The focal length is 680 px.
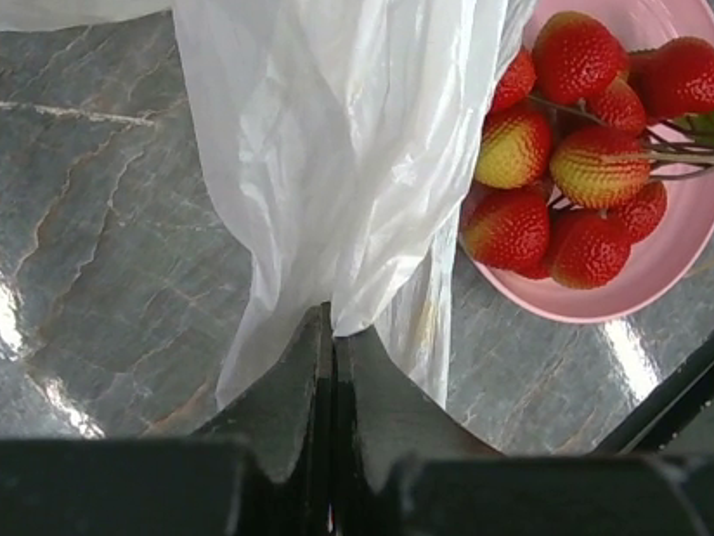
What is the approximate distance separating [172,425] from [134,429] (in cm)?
1.7

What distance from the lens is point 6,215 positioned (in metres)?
0.27

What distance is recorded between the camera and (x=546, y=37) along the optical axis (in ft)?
0.93

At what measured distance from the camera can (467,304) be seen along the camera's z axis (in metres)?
0.36

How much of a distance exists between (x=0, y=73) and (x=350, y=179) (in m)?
0.20

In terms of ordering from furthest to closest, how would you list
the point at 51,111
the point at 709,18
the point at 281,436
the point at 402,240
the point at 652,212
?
1. the point at 709,18
2. the point at 652,212
3. the point at 51,111
4. the point at 402,240
5. the point at 281,436

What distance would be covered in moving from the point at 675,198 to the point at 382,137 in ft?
1.06

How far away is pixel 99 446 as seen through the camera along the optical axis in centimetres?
3.4

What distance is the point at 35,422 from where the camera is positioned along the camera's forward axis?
284 mm

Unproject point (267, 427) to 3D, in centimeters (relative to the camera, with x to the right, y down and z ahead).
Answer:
(-1.1, 1.9, 8.4)

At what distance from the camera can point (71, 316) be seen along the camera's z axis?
0.28 meters

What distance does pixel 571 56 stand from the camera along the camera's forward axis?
279 millimetres

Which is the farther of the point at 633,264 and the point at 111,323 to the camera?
the point at 633,264

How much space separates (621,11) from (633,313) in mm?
174

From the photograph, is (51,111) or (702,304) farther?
(702,304)

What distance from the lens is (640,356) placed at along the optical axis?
1.371 ft

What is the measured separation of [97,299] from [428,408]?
8.98 inches

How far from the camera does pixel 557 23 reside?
0.28m

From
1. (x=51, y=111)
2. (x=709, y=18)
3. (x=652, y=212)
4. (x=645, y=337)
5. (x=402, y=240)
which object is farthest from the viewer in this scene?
(x=645, y=337)

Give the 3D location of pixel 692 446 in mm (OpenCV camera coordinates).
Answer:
(217, 115, 446)

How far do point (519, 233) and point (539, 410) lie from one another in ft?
0.46

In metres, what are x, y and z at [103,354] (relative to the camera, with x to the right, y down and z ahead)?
(-0.109, 0.037, 0.291)

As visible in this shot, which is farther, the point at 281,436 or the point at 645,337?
the point at 645,337
